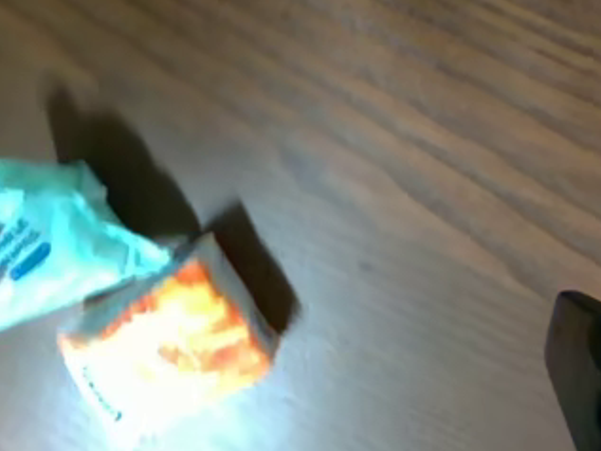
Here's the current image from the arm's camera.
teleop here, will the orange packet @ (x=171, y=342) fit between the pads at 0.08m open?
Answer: Yes.
